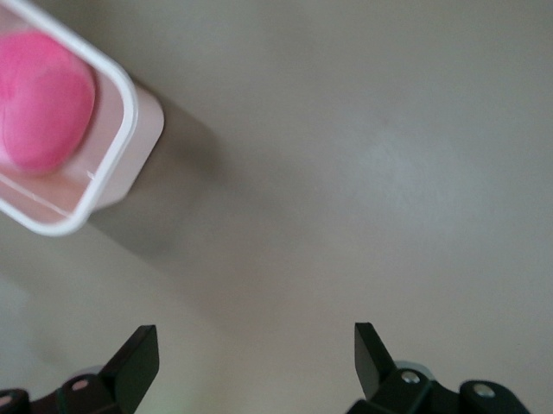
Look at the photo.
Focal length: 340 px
| lateral move to align with the toy at pixel 47,84 | 281 millimeters to the left |
| the toy at pixel 47,84 up/down from approach axis (gripper frame) | 187 millimeters up |
| the toy at pixel 47,84 depth value | 421 millimeters |
